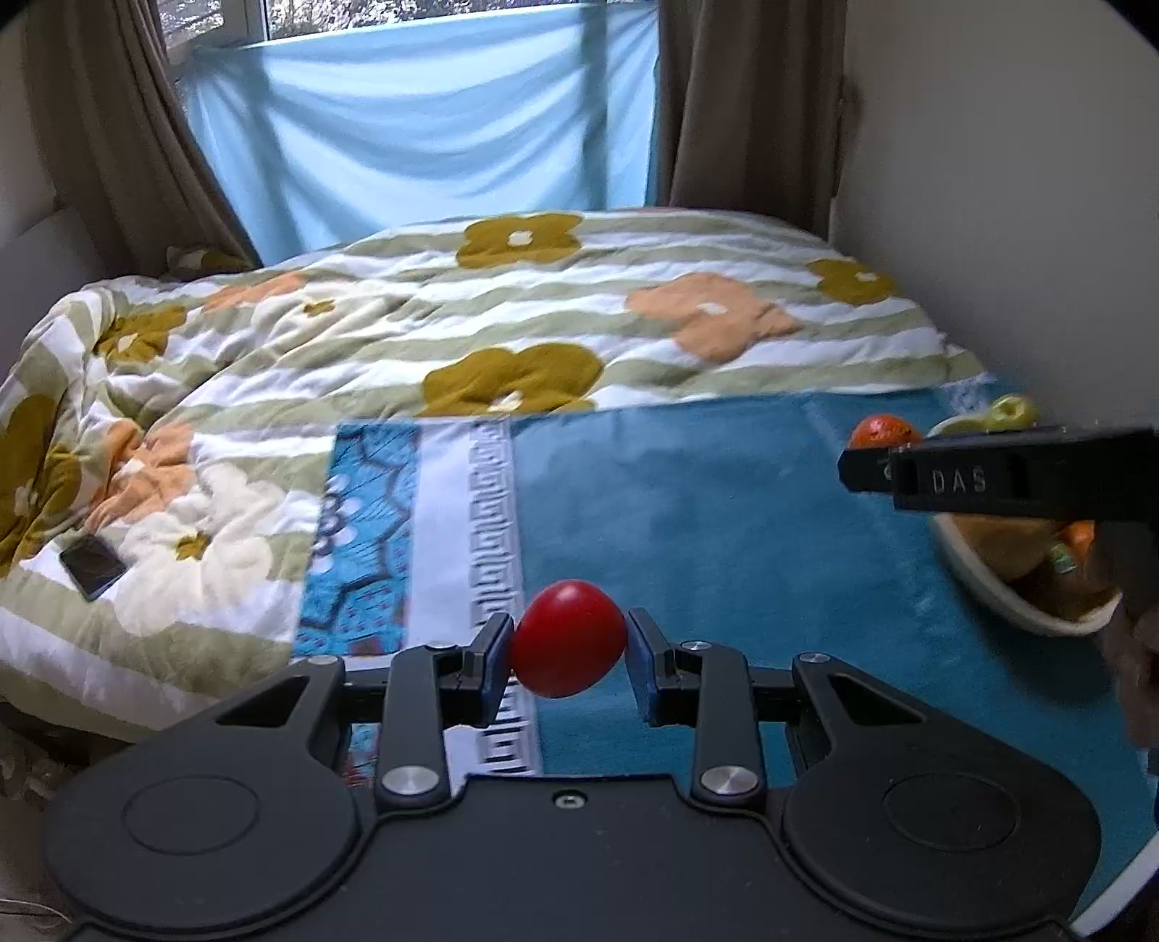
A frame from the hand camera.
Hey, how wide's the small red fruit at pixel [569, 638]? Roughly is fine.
33 millimeters

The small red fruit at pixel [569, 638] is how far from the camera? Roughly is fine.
133 millimeters

